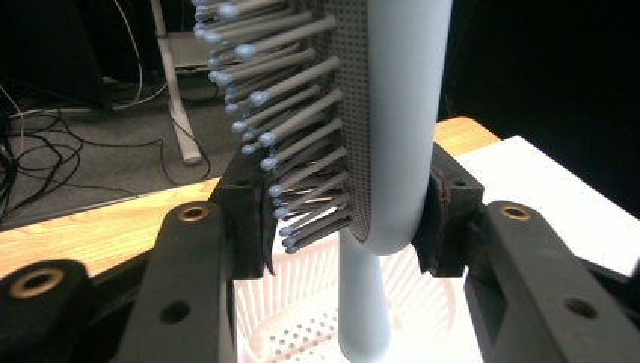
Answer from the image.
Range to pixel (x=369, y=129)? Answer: 0.074 metres.
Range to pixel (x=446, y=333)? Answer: 0.200 metres.
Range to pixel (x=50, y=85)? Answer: 1.359 metres.
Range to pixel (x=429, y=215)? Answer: 0.091 metres.
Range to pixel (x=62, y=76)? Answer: 1.289 metres.
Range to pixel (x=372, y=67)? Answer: 0.066 metres.
